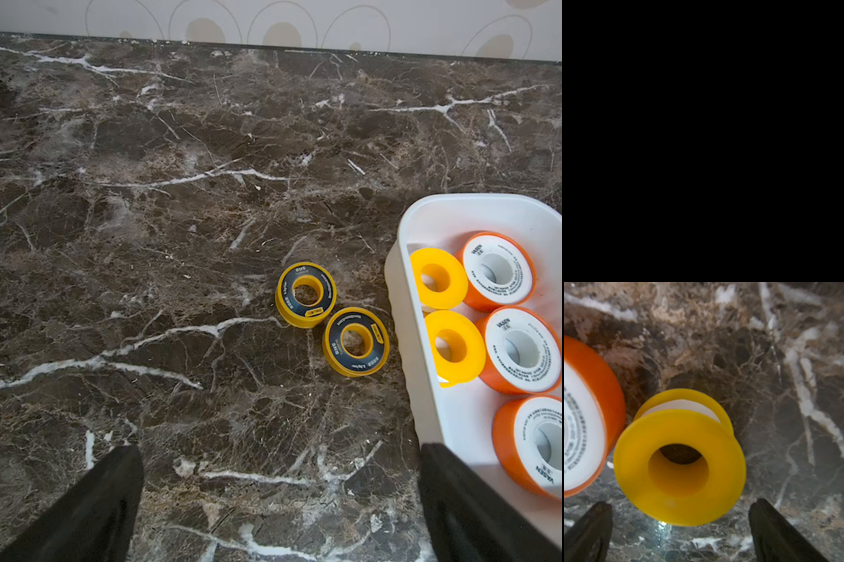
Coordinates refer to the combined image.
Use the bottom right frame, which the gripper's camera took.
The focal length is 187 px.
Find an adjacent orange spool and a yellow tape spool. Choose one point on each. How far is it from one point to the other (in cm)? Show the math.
Adjacent orange spool: pixel (582, 411), depth ≈ 7.7 cm
Yellow tape spool: pixel (678, 500), depth ≈ 8.8 cm
Gap in the image plane ≈ 5.6 cm
Depth gap = 8.8 - 7.7 = 1.1 cm
Distance = √(gap in the image plane² + depth gap²) = √(5.6² + 1.1²) = 5.7 cm
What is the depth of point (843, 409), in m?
0.095
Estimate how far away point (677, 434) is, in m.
0.076
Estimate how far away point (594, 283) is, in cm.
8.3
